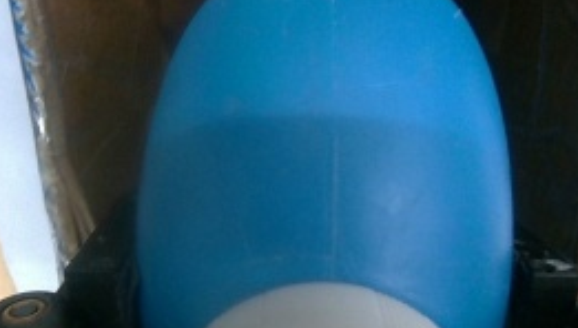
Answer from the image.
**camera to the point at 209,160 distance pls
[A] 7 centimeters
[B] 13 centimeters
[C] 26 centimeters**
[A] 7 centimeters

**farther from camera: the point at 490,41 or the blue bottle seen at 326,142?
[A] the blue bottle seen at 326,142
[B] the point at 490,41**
[B] the point at 490,41

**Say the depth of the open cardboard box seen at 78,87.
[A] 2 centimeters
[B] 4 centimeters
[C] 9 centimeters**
[C] 9 centimeters

